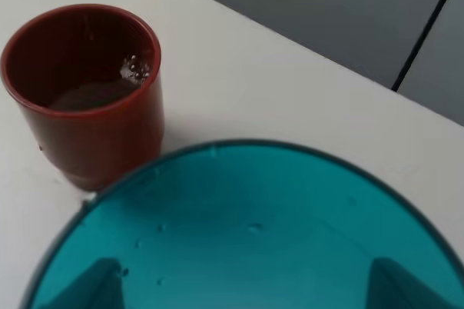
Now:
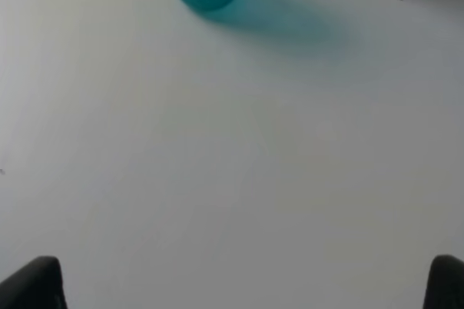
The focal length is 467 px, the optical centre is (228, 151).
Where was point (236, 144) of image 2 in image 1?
out of view
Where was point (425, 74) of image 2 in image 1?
out of view
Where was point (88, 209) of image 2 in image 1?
out of view
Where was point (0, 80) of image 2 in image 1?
out of view
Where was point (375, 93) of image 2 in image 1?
out of view
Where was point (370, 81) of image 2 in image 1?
out of view
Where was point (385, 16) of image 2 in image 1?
out of view
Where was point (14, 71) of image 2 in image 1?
out of view
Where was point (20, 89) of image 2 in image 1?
out of view
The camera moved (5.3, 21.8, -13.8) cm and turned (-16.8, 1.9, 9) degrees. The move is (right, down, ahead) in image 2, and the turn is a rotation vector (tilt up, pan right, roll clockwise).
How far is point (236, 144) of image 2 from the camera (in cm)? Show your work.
Match in image 1: out of view, so can't triangulate
Estimated depth ≈ 37.0 cm
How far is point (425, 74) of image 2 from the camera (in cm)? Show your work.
Match in image 1: out of view, so can't triangulate
Estimated depth ≈ 38.7 cm
